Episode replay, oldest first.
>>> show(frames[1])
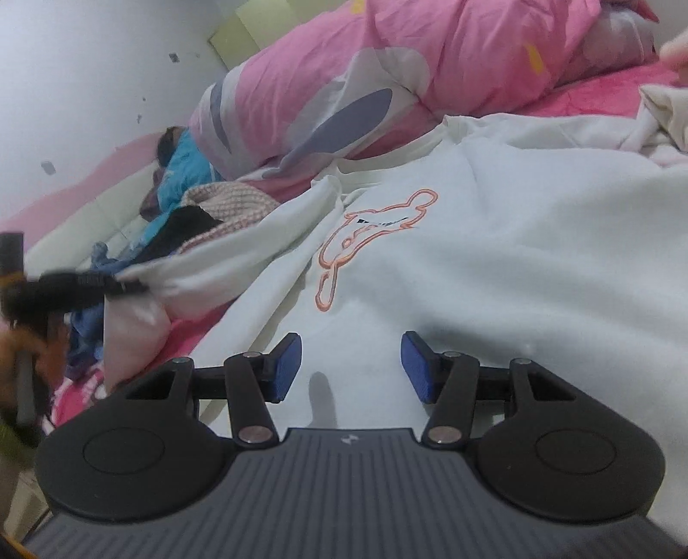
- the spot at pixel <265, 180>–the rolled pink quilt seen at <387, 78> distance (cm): 25
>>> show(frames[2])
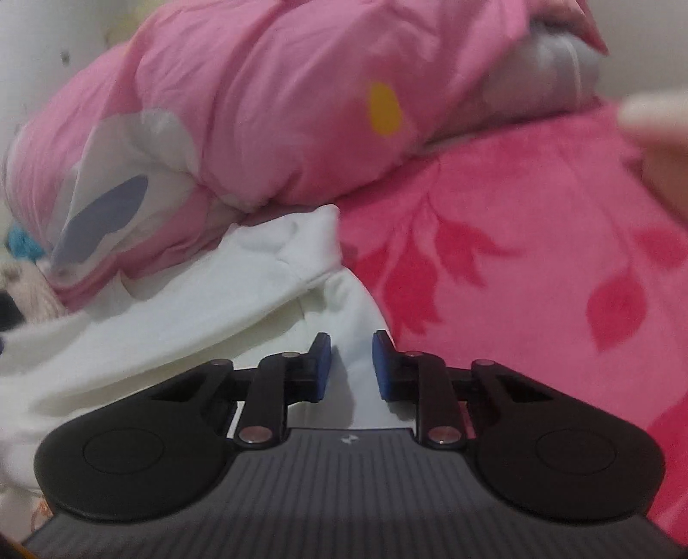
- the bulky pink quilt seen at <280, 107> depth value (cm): 22
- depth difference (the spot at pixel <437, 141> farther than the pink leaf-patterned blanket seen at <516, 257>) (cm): 18
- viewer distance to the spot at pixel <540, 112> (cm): 32
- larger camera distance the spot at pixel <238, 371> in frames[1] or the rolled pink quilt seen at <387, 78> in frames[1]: rolled pink quilt seen at <387, 78> in frames[1]
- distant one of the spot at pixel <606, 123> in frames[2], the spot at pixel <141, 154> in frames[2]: spot at pixel <606, 123> in frames[2]
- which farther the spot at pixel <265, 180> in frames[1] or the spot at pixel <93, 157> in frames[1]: spot at pixel <93, 157> in frames[1]
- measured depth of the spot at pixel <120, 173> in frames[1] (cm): 124
